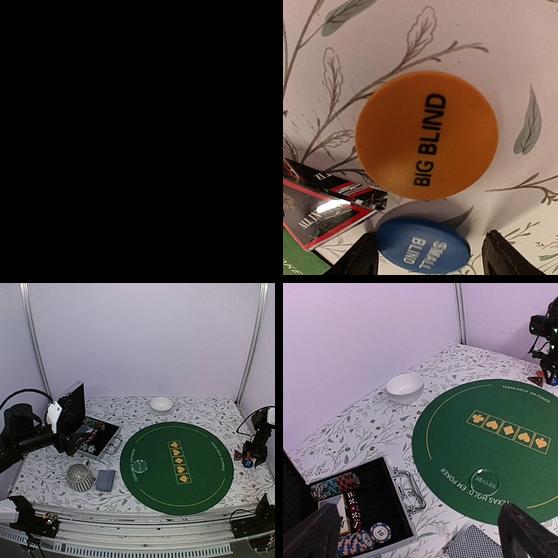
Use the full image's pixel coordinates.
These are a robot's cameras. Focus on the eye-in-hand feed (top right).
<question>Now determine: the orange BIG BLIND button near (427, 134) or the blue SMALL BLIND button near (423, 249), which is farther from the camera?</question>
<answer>the blue SMALL BLIND button</answer>
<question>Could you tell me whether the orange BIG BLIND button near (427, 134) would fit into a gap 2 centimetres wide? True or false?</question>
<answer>false</answer>
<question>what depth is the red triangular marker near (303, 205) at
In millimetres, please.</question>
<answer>68 millimetres</answer>
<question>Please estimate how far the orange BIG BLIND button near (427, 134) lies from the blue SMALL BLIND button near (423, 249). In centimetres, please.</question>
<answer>6.1 centimetres</answer>
